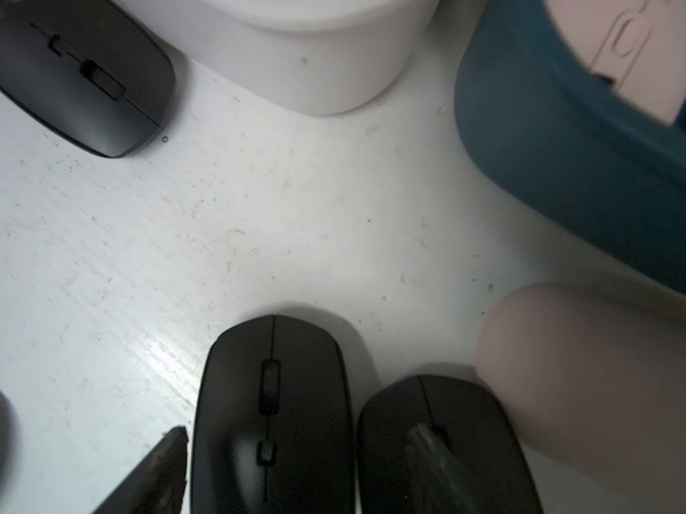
What's the forward offset of the pink mouse at 601,375 from the fingertips along the tool axis? -> Along where the gripper points, the separation between its tips and the pink mouse at 601,375 is 0.7 cm.
How far is the black mouse at 272,415 laterally from where the fingertips are? -> The side-to-side move that centers the gripper on the black mouse at 272,415 is 0.9 cm left.
What direction, left or right, puts the gripper in line with the pink mouse at 601,375? -> To bring the tool in line with the pink mouse at 601,375, nudge it right.
what depth is the black mouse at 272,415 at -> The z-distance from the camera to the black mouse at 272,415 is 10.2 cm.
